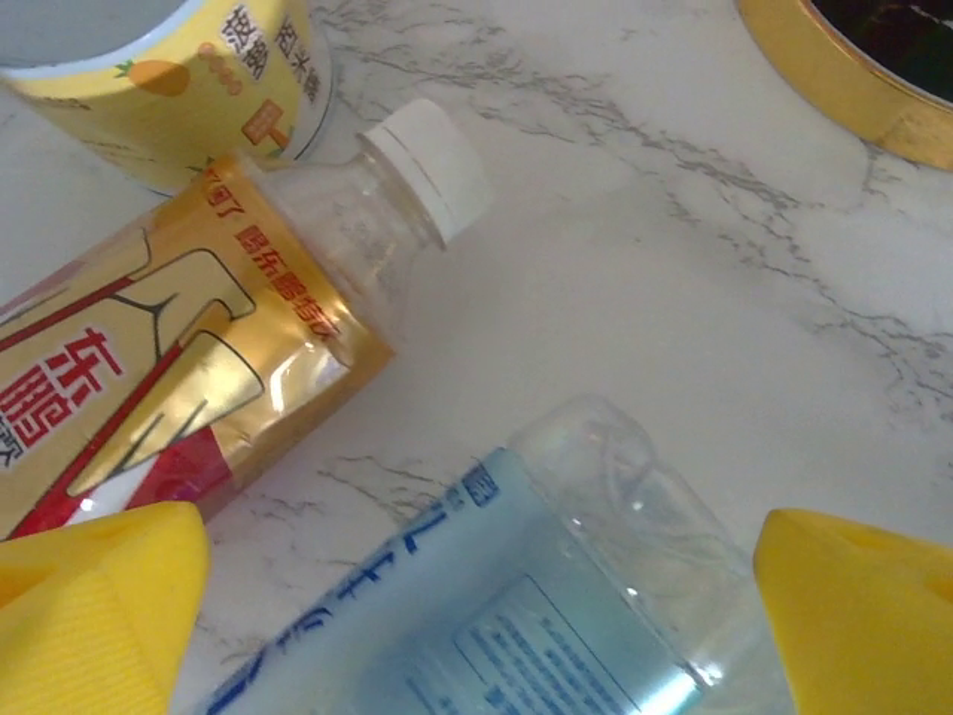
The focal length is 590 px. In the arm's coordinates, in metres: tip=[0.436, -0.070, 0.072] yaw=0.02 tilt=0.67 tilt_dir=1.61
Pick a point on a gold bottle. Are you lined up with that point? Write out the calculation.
Gold bottle: pixel (179, 373)
Spot straight below the gripper: (481, 531)
Offset right in the image: about -0.055 m
Offset up in the image: about 0.027 m
Image right, in the arm's axes = (cos(yaw), sin(yaw)) = (cos(0.02), sin(0.02)) = (1.000, 0.020)
Image up, in the arm's axes = (-sin(yaw), cos(yaw)) = (-0.020, 1.000)
Move = offset right * image right + offset up * image up = -0.055 * (1.000, 0.020) + 0.027 * (-0.020, 1.000) = (-0.056, 0.026) m
Goal = tip + move = (0.436, -0.070) + (-0.056, 0.026) = (0.380, -0.044) m
Length of the move = sqrt((-0.056)^2 + 0.026^2) = 0.062 m
Lined up (within 0.02 m)? 0.062 >= 0.02, so no
